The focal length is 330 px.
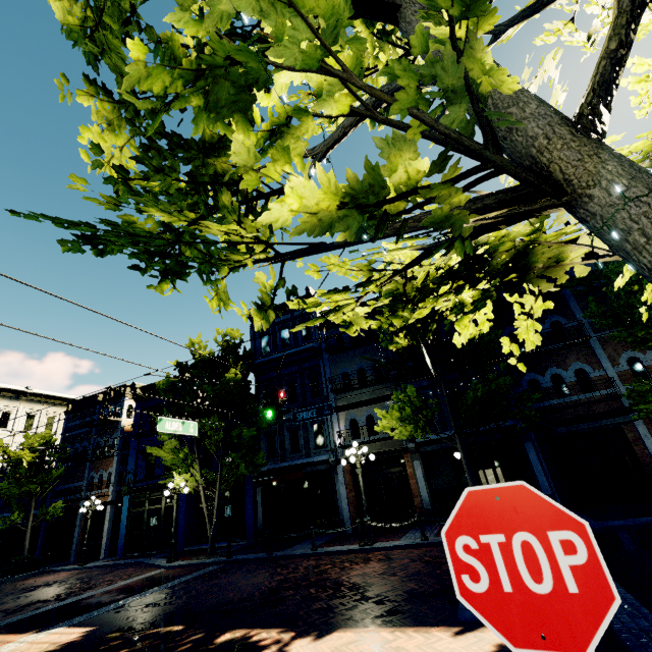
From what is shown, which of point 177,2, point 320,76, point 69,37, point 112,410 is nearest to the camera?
point 177,2

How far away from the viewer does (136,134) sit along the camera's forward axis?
7.56 ft

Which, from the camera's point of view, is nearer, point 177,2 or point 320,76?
point 177,2

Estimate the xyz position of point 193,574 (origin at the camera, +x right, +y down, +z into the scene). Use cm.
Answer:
(-510, 952, 1252)

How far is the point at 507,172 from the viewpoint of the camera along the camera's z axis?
1.10 metres

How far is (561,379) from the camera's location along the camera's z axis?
1531 centimetres

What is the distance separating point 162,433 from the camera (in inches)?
632

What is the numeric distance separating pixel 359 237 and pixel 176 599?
12.2 metres

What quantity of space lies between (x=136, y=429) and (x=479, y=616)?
2836 centimetres

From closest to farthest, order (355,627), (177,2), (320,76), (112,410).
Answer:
1. (177,2)
2. (320,76)
3. (355,627)
4. (112,410)

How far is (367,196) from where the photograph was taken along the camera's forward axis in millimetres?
1110

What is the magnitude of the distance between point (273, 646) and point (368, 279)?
6570 millimetres

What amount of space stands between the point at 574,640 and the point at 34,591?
70.9ft

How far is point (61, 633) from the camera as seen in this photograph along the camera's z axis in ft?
25.9

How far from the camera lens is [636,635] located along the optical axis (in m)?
4.20

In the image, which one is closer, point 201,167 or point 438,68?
point 438,68

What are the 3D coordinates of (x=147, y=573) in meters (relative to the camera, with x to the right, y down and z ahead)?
(-7.88, 10.88, 14.36)

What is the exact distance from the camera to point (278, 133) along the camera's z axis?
1.49m

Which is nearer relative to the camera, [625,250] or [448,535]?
[625,250]

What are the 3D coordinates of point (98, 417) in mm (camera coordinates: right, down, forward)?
(-18847, 7547, 26984)

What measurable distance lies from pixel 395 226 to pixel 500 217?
43 cm

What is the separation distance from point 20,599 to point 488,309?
1994 centimetres

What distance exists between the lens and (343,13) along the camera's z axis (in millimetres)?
1222
